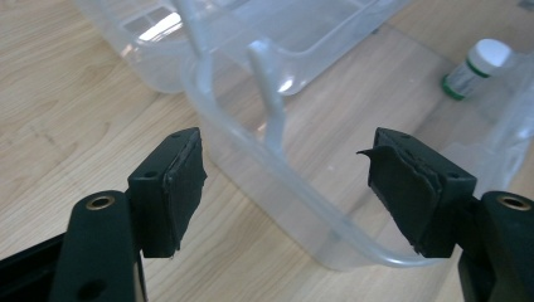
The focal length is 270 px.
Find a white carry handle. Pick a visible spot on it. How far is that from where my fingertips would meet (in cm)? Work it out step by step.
Where the fingertips would meet: at (279, 139), depth: about 10.8 cm
White carry handle: at (262, 62), depth: about 12.2 cm
Ahead = object depth - fingertip depth = 12.2 - 10.8 = 1.4 cm
Right of the fingertips: about -0.7 cm
Down from the fingertips: about -3.5 cm
Straight-line distance = sqrt(ahead^2 + right^2 + down^2) = sqrt(1.4^2 + (-0.7)^2 + (-3.5)^2) = 3.8 cm
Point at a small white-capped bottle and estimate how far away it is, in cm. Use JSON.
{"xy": [490, 53], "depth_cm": 27.1}
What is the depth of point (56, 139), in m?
0.25
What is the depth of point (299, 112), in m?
0.29
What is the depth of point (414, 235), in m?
0.08
